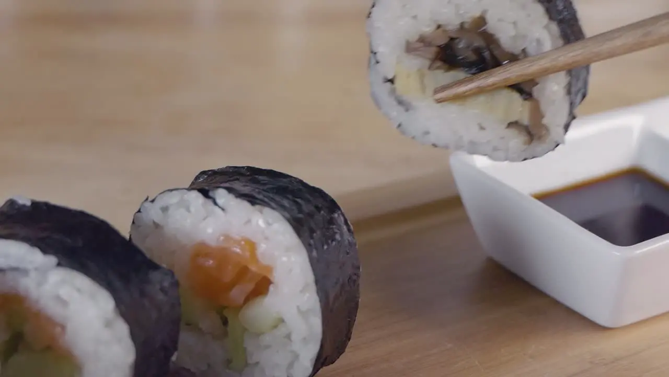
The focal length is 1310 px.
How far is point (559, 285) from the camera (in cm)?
29.2
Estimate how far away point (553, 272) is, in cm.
29.1
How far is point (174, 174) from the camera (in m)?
0.355
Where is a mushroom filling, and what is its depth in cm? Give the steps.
Location: (472, 62)
Edge pixels: (407, 42), (548, 130)
Apparent span = sqrt((548 - 407)**2 + (130 - 42)**2) = 166 px
Physical span ~ 3.4 cm
Depth = focal length * physical span / apparent span = 1310 * 3.4 / 166 = 26.8 cm
